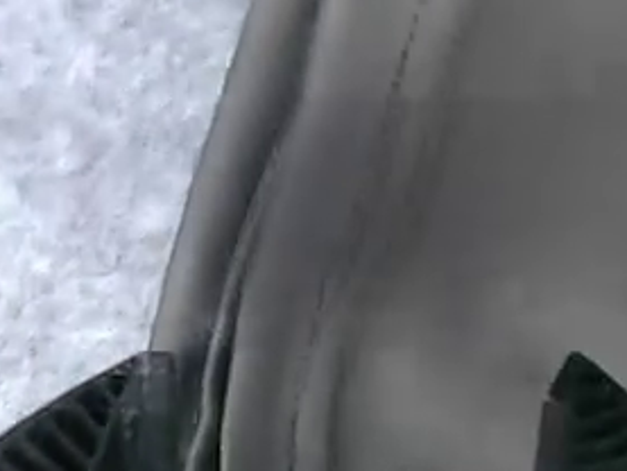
3D dist the surface at column 517, row 55 to the surface at column 444, row 272 ... 3.1 cm
direct distance the surface at column 87, row 444–the surface at column 118, row 130 ... 4.4 cm
est. distance the surface at column 428, row 37 to the surface at column 419, row 136 ... 1.3 cm
camera-to-surface at column 87, row 444 distance ... 10.7 cm
depth at the surface at column 517, row 55 ... 12.7 cm
